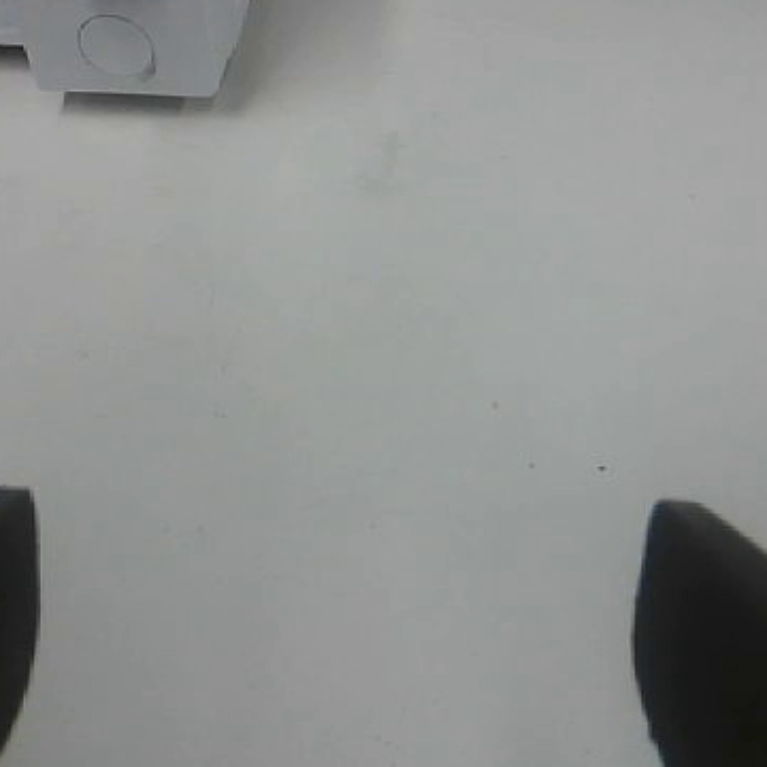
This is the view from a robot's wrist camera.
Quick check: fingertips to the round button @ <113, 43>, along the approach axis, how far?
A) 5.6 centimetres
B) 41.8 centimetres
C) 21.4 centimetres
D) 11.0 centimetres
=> B)
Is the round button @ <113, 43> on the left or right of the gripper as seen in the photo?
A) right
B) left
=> B)
